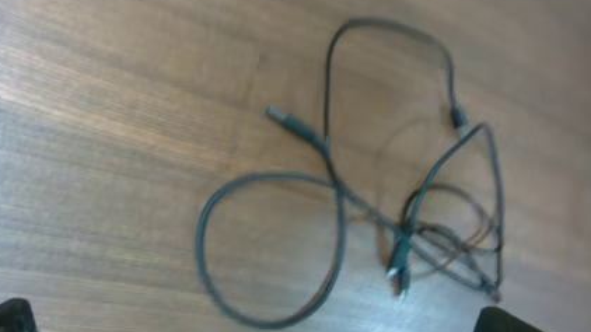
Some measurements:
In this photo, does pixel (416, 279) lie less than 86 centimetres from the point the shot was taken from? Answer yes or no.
yes

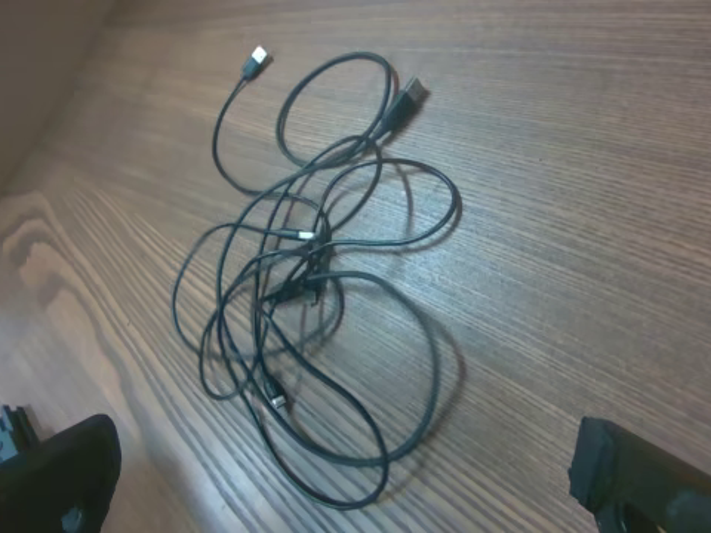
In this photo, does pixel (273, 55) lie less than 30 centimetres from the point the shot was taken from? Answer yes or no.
no

